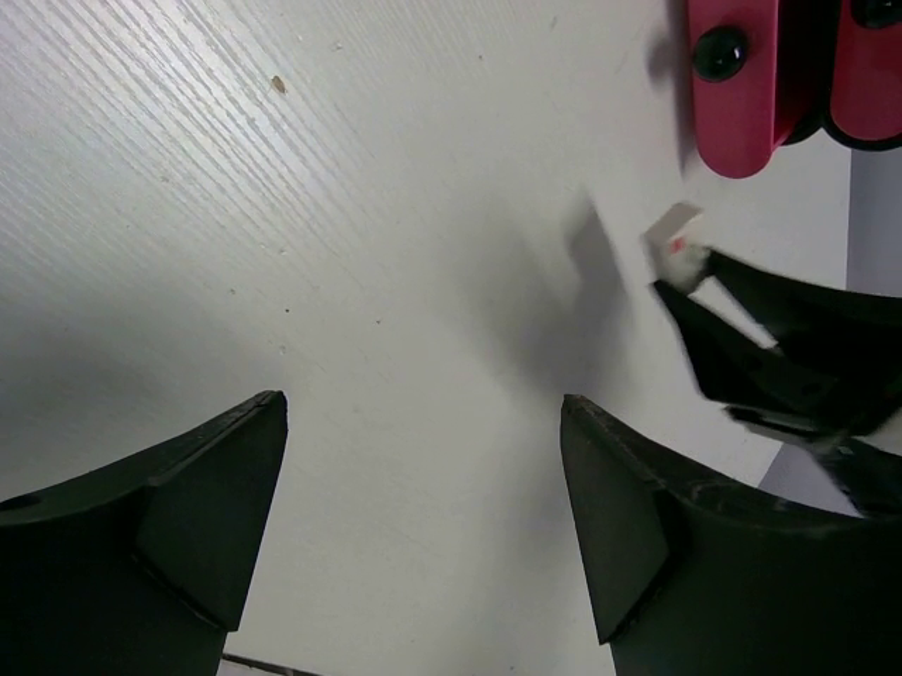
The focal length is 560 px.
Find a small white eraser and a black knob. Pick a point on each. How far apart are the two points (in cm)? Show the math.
Small white eraser: pixel (678, 254), depth: about 30.8 cm
Black knob: pixel (722, 49), depth: about 31.1 cm
Offset across the image: about 12.0 cm
Depth offset = 31.1 - 30.8 = 0.3 cm
Distance = sqrt(offset across the image^2 + depth offset^2) = sqrt(12.0^2 + 0.3^2) = 12.0 cm
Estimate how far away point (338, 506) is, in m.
0.290
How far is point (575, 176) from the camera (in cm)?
32.6
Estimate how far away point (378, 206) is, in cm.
24.7
